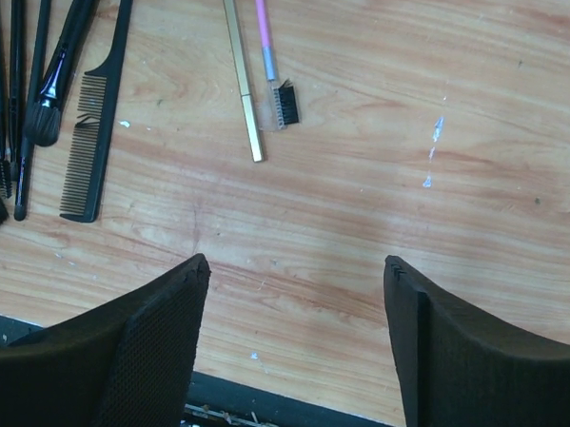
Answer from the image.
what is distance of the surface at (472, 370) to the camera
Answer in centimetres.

about 6.5 centimeters

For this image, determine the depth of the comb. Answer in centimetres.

about 26.3 centimeters

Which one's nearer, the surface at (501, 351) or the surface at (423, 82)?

the surface at (501, 351)

